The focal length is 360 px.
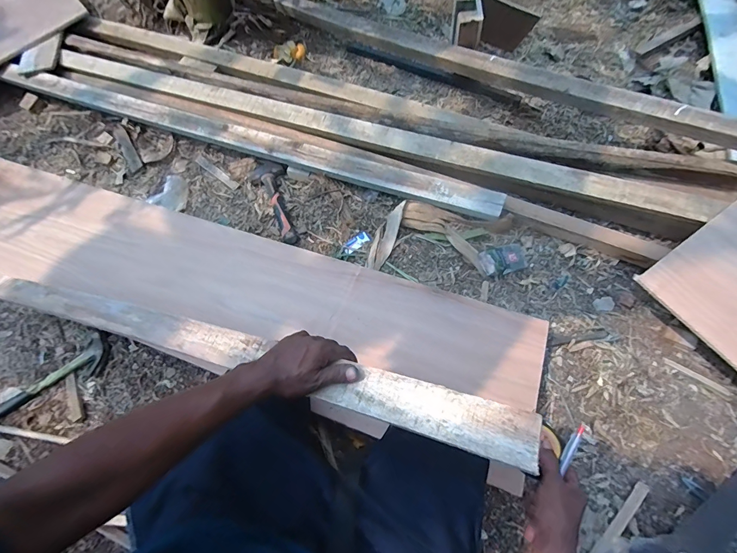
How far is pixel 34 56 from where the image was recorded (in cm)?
119.1

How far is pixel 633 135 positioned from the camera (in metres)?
1.015

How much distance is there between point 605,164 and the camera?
88.5 centimetres

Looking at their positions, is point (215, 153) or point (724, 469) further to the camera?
point (215, 153)

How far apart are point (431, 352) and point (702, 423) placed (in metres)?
0.548

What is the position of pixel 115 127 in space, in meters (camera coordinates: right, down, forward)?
(-0.797, -0.469, 1.141)

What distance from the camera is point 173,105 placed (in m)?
1.102

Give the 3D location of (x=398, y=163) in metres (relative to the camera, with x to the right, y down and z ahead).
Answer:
(0.081, -0.303, 0.968)

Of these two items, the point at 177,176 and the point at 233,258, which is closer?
the point at 233,258

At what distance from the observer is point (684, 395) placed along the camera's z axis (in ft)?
2.434

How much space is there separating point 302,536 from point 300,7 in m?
1.412

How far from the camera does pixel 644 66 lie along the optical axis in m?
1.093

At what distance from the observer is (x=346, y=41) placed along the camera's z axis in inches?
49.29

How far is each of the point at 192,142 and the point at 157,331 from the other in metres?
0.727

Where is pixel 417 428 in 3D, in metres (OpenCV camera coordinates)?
(0.056, 0.174, 0.416)

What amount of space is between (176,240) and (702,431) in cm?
126.5

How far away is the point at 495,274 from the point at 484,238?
103 mm

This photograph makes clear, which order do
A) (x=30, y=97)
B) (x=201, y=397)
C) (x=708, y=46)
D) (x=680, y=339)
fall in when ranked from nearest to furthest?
1. (x=201, y=397)
2. (x=680, y=339)
3. (x=708, y=46)
4. (x=30, y=97)

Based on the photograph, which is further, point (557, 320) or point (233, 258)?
point (233, 258)

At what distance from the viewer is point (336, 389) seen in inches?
18.55

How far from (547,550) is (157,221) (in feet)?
3.573

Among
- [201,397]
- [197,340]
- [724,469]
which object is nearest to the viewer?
[201,397]

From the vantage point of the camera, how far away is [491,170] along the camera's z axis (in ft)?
2.868
